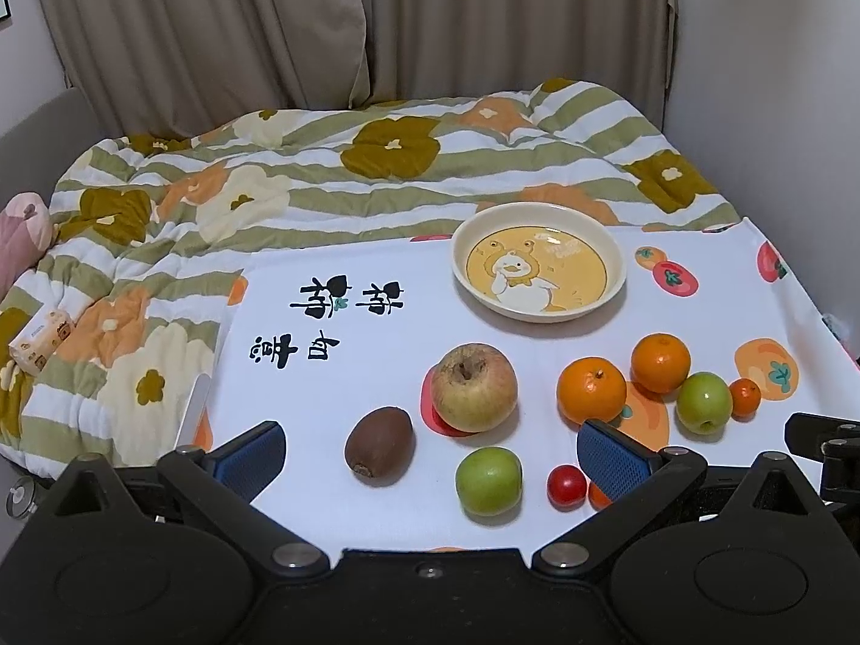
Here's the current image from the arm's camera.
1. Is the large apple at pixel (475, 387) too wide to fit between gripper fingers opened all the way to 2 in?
Yes
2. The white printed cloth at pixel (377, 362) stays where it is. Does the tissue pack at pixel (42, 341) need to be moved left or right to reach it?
Right
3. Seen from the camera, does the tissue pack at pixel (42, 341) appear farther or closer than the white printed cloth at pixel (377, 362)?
Farther
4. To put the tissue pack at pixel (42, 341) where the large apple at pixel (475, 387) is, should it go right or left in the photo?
Right
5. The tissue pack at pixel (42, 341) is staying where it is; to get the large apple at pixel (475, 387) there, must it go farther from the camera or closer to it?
Farther
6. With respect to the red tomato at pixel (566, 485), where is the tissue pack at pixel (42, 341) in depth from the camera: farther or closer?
Farther
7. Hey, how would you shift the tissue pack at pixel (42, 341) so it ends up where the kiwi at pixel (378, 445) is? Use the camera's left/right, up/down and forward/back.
29.3 in right, 2.3 in down, 12.6 in back
